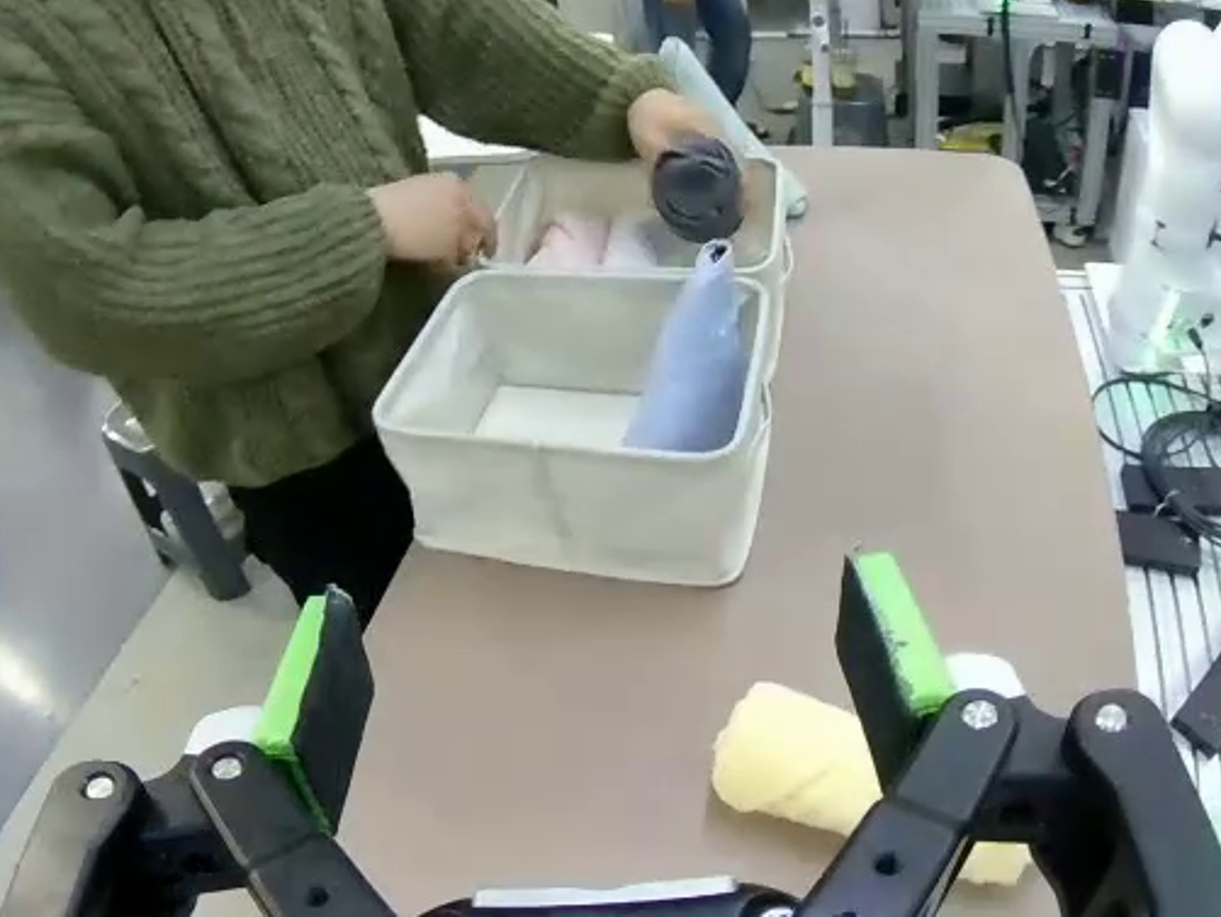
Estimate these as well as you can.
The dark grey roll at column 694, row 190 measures 9 centimetres across.
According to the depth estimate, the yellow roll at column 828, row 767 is 44 centimetres from the camera.
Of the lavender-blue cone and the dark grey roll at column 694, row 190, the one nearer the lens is the lavender-blue cone.
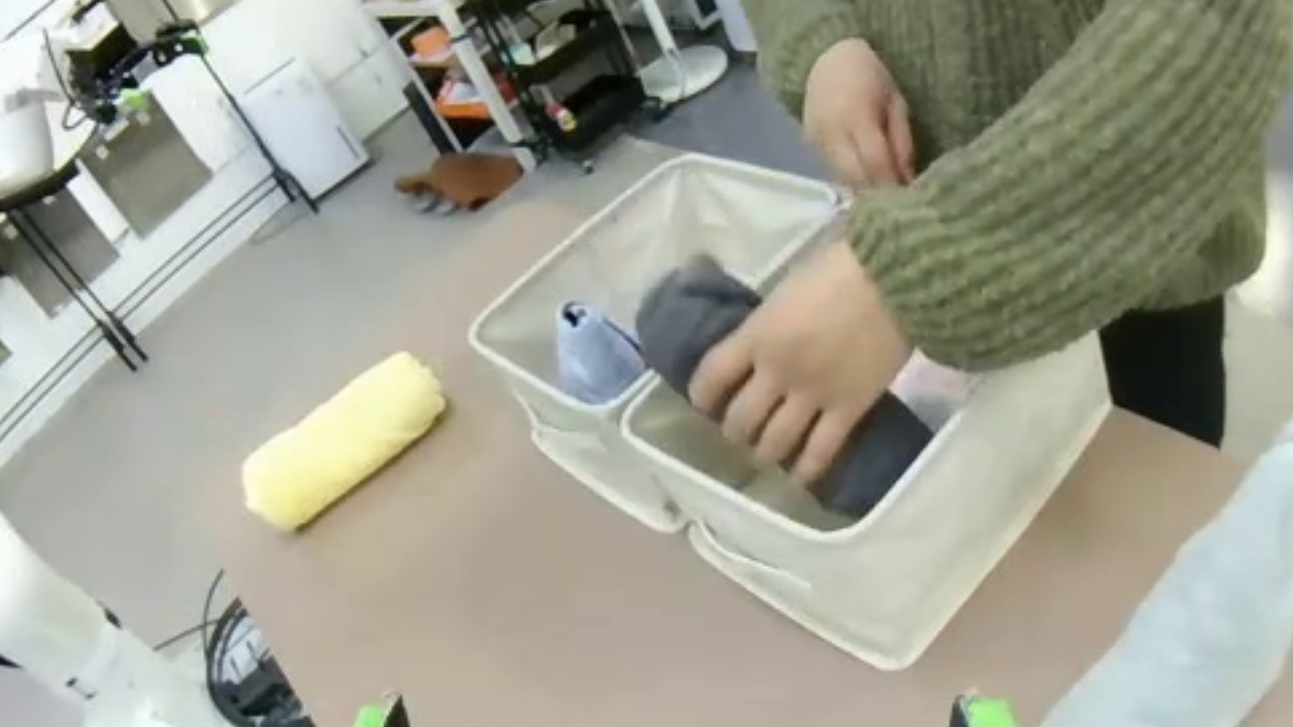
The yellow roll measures 9 centimetres across.
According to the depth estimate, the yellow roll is 94 centimetres from the camera.
